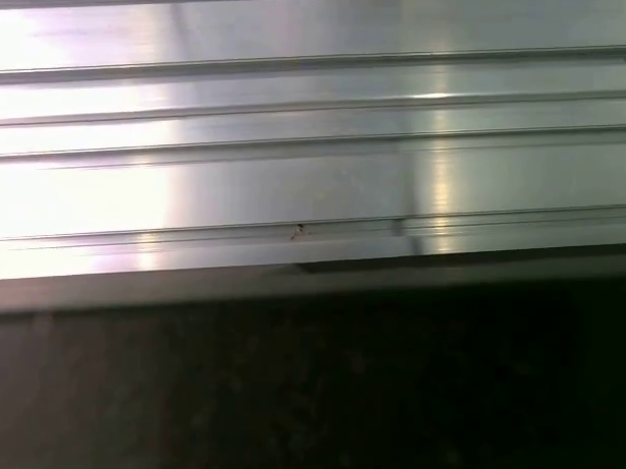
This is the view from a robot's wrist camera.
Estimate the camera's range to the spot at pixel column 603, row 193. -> It's about 20.6 centimeters away.
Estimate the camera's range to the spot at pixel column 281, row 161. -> It's about 20.1 centimeters away.
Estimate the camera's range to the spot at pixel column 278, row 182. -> It's about 20.1 centimeters away.
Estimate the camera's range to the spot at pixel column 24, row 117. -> It's about 19.3 centimeters away.
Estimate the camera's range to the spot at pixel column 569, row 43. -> It's about 19.9 centimeters away.
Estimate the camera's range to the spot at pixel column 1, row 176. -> It's about 19.5 centimeters away.
